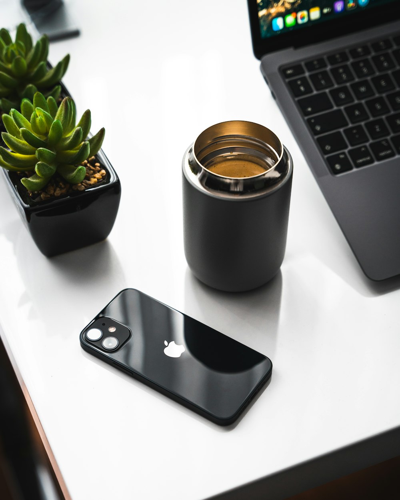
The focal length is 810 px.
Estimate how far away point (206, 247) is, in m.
0.537
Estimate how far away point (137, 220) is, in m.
0.626
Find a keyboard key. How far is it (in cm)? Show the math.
Pixel: (327, 122)
Edge pixels: (310, 126), (345, 117)
Span in the image = sqrt((345 - 310)^2 + (126 - 117)^2) = 36 px
Real span ≈ 2.8 cm
Distance = focal length * real span / span in the image = 810 * 2.8 / 36 = 63.0 cm
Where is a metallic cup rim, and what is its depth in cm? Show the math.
Pixel: (239, 140)
Edge pixels: (194, 142), (283, 147)
Span in the image = sqrt((283 - 194)^2 + (147 - 142)^2) = 89 px
Real span ≈ 5.8 cm
Distance = focal length * real span / span in the image = 810 * 5.8 / 89 = 52.8 cm
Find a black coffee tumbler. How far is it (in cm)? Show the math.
Pixel: (236, 205)
Edge pixels: (233, 290), (239, 121)
Span in the image = sqrt((239 - 233)^2 + (290 - 121)^2) = 169 px
Real span ≈ 11.0 cm
Distance = focal length * real span / span in the image = 810 * 11.0 / 169 = 52.7 cm
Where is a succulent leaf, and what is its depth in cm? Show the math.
Pixel: (71, 118)
Edge pixels: (68, 134), (73, 101)
Span in the image = sqrt((73 - 68)^2 + (134 - 101)^2) = 33 px
Real span ≈ 2.4 cm
Distance = focal length * real span / span in the image = 810 * 2.4 / 33 = 58.9 cm
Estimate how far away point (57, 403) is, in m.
0.513
